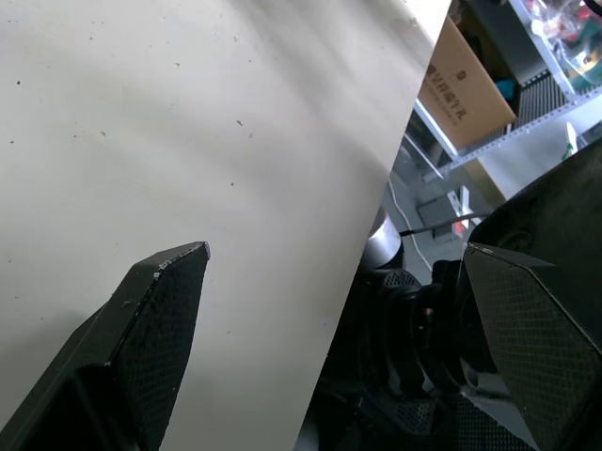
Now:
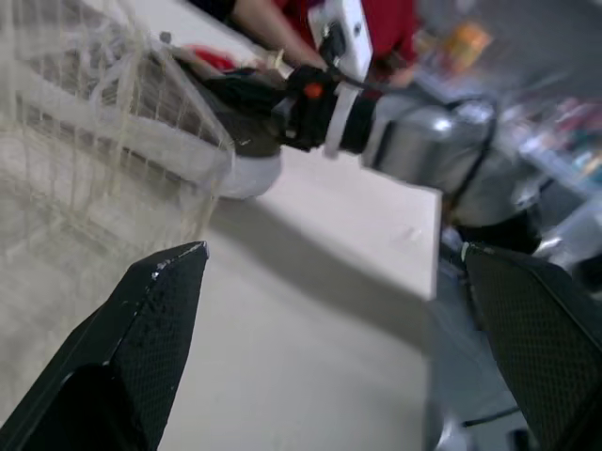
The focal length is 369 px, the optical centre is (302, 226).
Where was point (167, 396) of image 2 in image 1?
on the gripper
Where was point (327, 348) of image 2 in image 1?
[307, 61]
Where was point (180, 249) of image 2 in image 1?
on the gripper
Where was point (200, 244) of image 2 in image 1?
on the gripper
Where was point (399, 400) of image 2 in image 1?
[370, 139]
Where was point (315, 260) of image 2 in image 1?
out of view
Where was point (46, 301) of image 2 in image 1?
out of view
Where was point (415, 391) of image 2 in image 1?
[386, 141]
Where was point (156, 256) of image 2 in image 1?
on the gripper
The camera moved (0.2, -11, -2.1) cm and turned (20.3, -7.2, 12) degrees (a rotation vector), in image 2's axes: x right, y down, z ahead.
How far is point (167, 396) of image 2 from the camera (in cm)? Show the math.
Match in image 1: it moves with the camera, so can't triangulate
Estimated depth ~ 7.3 cm
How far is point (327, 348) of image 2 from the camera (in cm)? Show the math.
Match in image 1: (307, 61)
Lens distortion: small
Without the rotation = (307, 61) rotated by (-20.3, 7.2, -12) degrees = (333, 198)
Shift in y = 198 - 348 = -150 px
Pixels from centre = 198 - 226 = -28 px
Depth = (focal length * move down - pixels from centre * move ahead) / shift = (369 * (-11) - (-28) * (-2.1)) / (-150) = (-4059 - 58.8) / (-150) = -4117.8 / (-150) = 27.5 cm
